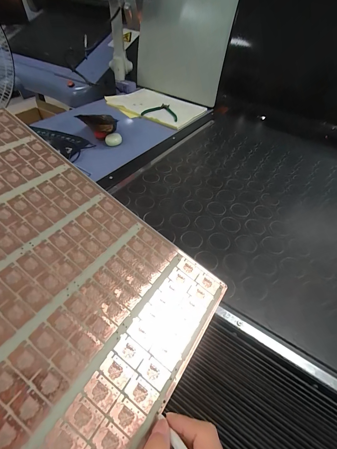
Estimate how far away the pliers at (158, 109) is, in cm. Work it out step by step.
Edges: (141, 112), (177, 119)
Actual size parallel to the image plane ≈ 13.6 cm
Size in the image = √((177 − 141)² + (119 − 112)²) = 37 px
Focal length ≈ 230 px
Distance = focal length × actual size / size in the image = 230 × 13.6 / 37 = 84.5 cm
